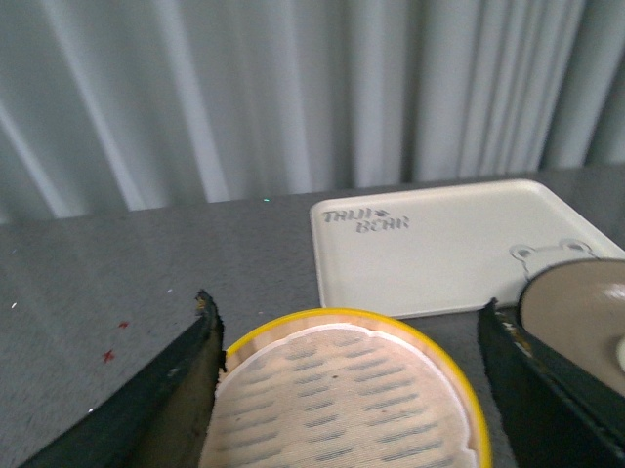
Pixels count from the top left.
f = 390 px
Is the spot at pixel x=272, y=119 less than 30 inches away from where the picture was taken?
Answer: Yes
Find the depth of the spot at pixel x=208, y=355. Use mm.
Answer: 85
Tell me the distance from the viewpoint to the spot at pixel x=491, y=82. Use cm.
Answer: 59.1
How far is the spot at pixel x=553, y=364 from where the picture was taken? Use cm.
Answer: 7.6
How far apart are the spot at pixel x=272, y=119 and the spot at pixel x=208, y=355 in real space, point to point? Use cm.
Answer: 59.5
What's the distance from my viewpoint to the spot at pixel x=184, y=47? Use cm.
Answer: 54.6
